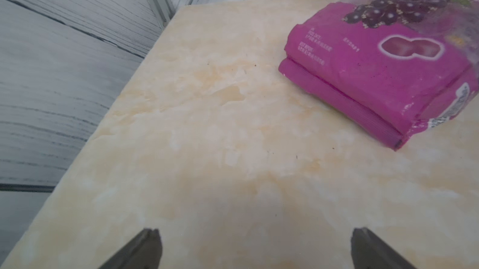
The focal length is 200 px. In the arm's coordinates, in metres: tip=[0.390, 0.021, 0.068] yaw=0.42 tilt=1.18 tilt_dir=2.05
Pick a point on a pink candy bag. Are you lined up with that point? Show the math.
Pink candy bag: pixel (397, 53)
Where the gripper would land if lowered straight down: (256, 249)
Error right in the picture: about 0.108 m
Error up in the picture: about 0.101 m
Picture right, in the arm's axes = (cos(yaw), sin(yaw)) = (cos(0.42), sin(0.42)) = (0.913, 0.408)
Picture up, in the arm's axes = (-sin(yaw), cos(yaw)) = (-0.408, 0.913)
Move = error right * picture right + error up * picture up = 0.108 * (0.913, 0.408) + 0.101 * (-0.408, 0.913) = (0.057, 0.136) m
Target = tip + move = (0.390, 0.021) + (0.057, 0.136) = (0.447, 0.157) m
Distance to move = sqrt(0.057^2 + 0.136^2) = 0.147 m
Lined up (within 0.02 m)? 0.147 >= 0.02, so no
